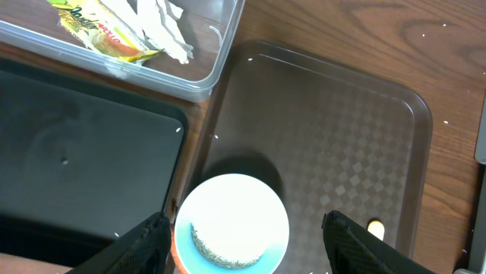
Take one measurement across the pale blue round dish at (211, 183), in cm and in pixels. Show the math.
Real span: about 12.1 cm
Edge pixels: (175, 224), (288, 224)
Span in pixels = 288 - 175 = 113 px
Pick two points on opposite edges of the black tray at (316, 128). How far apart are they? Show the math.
Real span: about 30.1 cm
Edge pixels: (201, 136), (420, 202)
Span in pixels = sqrt((420 - 201)^2 + (202 - 136)^2) = 229 px
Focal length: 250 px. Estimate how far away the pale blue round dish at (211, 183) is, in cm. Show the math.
Depth = focal length * real span / span in pixels = 250 * 12.1 / 113 = 26.8 cm
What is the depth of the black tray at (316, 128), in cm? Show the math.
Depth = focal length * real span / span in pixels = 250 * 30.1 / 229 = 32.9 cm
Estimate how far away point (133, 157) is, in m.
0.30
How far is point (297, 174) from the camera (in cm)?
32.2
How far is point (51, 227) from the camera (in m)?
0.28
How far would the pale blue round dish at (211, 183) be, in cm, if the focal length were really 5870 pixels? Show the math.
Depth = focal length * real span / span in pixels = 5870 * 12.1 / 113 = 628.6 cm
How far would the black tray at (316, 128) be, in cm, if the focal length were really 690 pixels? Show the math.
Depth = focal length * real span / span in pixels = 690 * 30.1 / 229 = 90.7 cm
